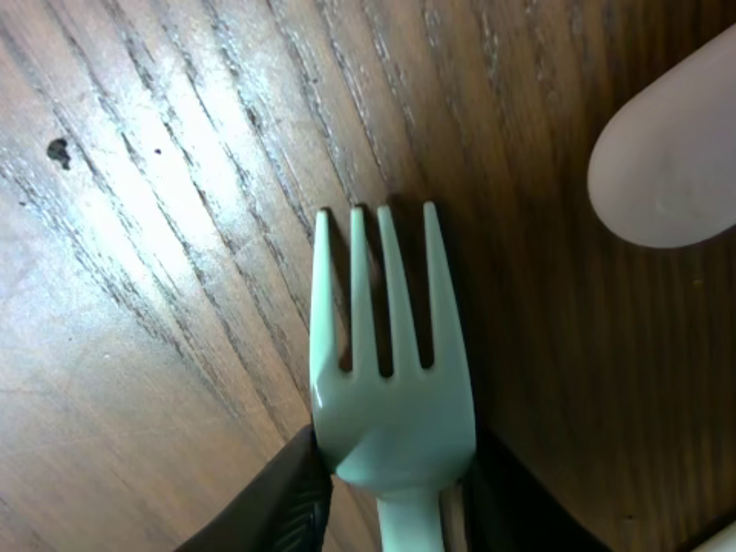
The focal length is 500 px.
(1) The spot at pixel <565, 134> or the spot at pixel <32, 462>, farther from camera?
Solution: The spot at pixel <32, 462>.
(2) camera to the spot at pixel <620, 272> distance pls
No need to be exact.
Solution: Approx. 72 millimetres.
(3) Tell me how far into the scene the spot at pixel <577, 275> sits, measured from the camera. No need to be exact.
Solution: Approx. 73 millimetres.
